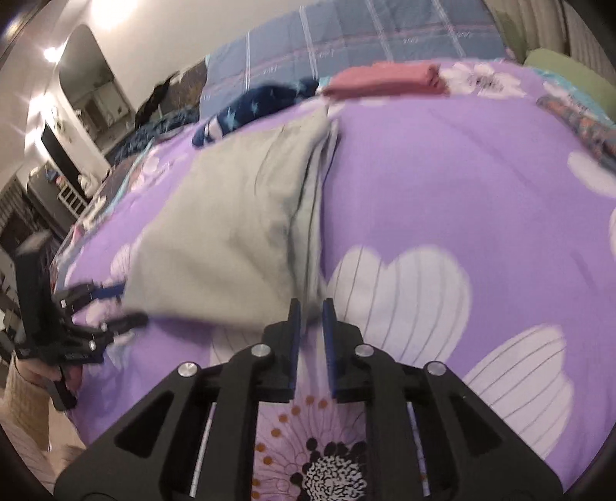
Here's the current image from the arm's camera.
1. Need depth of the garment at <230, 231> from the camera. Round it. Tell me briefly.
The garment at <230, 231> sits 0.18 metres from the camera.
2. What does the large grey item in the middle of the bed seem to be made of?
It seems to be made of soft fabric.
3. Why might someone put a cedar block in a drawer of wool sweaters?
To keep moths away
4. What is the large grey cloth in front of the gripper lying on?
A purple flowered bedspread
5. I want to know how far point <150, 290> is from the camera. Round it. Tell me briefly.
In camera coordinates, point <150, 290> has a depth of 0.18 metres.
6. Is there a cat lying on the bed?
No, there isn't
